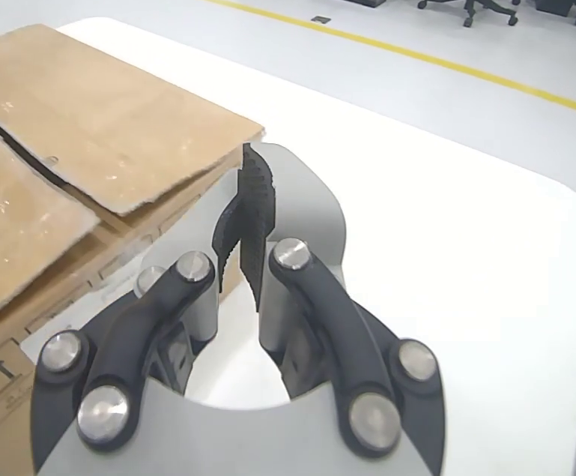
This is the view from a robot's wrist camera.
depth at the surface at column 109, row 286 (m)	0.2
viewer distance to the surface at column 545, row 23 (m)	2.6
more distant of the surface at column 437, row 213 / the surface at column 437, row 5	surface at column 437, row 5
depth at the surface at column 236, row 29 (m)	2.1
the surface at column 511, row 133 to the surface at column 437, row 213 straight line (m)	1.6
